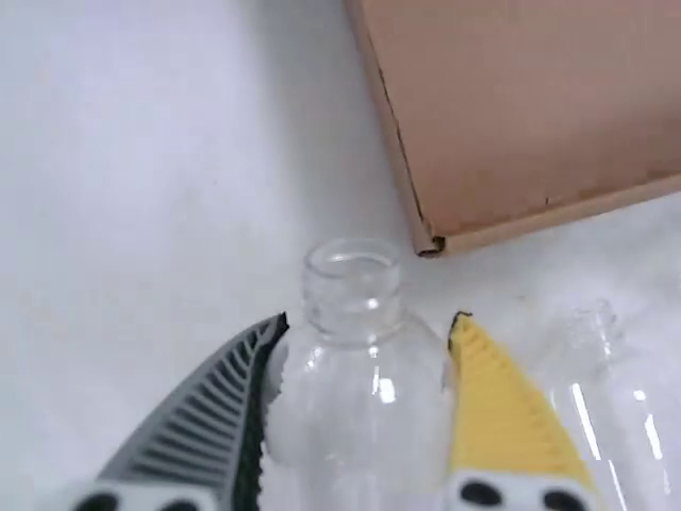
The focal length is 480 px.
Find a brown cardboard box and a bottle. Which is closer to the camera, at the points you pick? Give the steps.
Brown cardboard box: at (530, 112), depth ~ 17.6 cm
Bottle: at (358, 423), depth ~ 12.1 cm
Depths: 12.1 < 17.6
Answer: bottle
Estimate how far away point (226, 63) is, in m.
0.18
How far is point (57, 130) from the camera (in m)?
0.18
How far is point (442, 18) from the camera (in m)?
0.18
